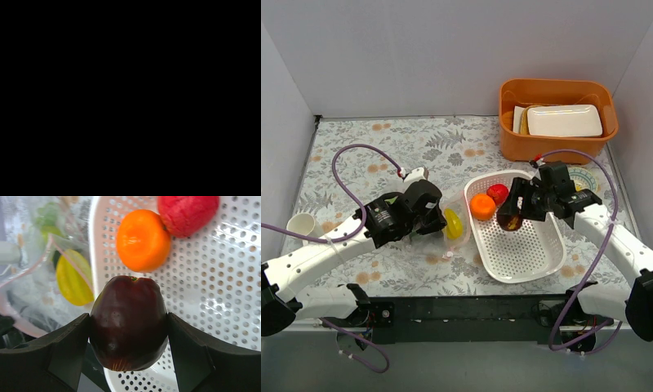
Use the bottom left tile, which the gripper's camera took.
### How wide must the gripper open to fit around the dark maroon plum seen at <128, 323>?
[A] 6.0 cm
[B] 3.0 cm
A

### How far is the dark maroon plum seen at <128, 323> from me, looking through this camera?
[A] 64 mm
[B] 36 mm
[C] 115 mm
C

